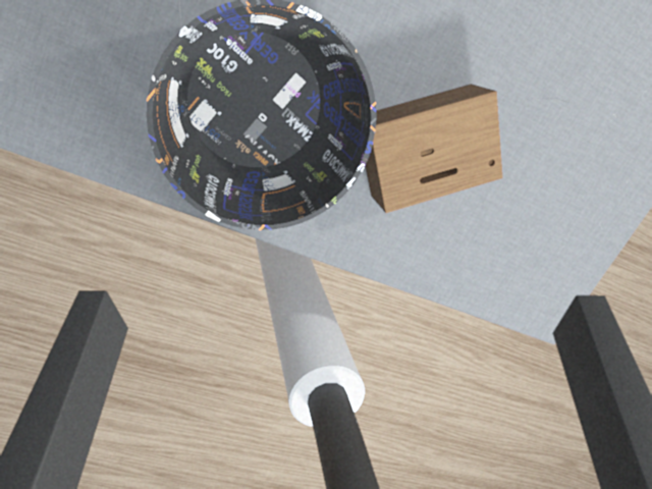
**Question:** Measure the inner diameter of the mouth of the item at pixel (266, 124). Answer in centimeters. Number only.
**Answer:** 15.8

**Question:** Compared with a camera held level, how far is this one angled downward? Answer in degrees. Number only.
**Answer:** 63

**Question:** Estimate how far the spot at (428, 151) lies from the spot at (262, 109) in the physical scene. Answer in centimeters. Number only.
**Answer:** 15.6

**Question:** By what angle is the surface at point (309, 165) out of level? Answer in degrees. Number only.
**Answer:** 70

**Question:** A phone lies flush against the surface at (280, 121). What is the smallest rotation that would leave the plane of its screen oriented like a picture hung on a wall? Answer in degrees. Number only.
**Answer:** 90

